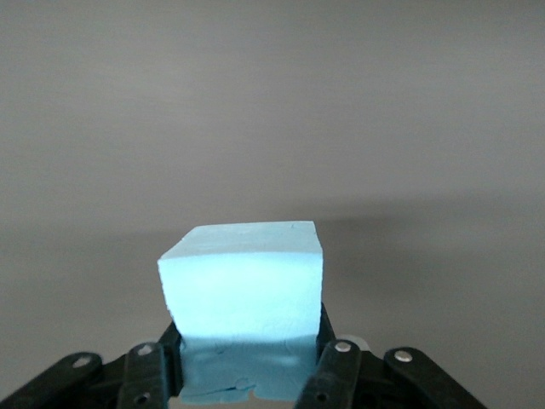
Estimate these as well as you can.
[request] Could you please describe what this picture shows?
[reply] A black two-fingered gripper holds a pale blue, foam-like block with a chipped lower edge in front of a plain grey surface.
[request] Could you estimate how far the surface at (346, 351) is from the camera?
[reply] Roughly 0.112 m.
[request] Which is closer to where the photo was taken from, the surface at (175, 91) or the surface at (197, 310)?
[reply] The surface at (197, 310).
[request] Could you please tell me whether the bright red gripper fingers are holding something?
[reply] Yes, but the fingers are black.
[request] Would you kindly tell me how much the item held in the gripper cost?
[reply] Sorry, I can't tell its price.
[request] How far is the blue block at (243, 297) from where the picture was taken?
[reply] Roughly 0.117 m.
